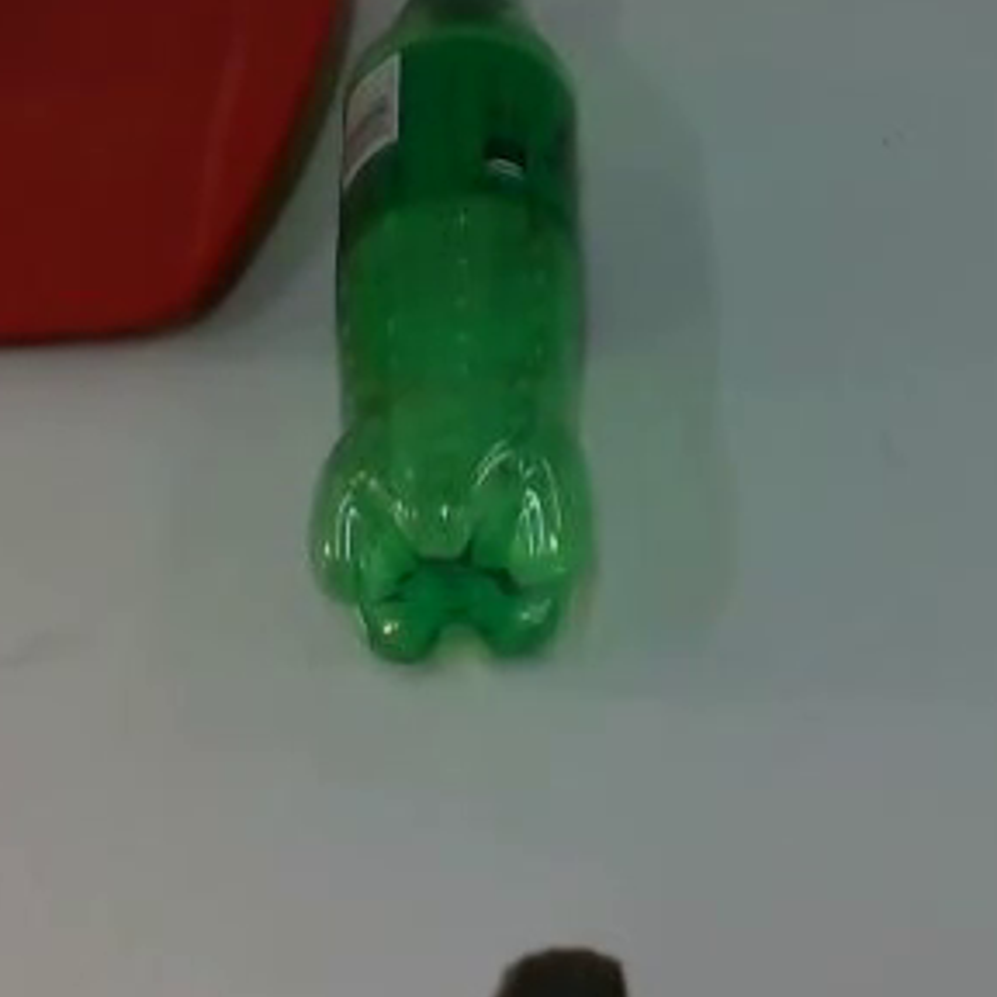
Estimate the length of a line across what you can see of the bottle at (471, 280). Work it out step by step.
True span ≈ 5.7 cm
Edges: (337, 280), (579, 280)
Span in the image = 579 - 337 = 242 px
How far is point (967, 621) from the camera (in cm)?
48.3
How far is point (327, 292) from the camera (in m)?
0.56
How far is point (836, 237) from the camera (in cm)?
56.5
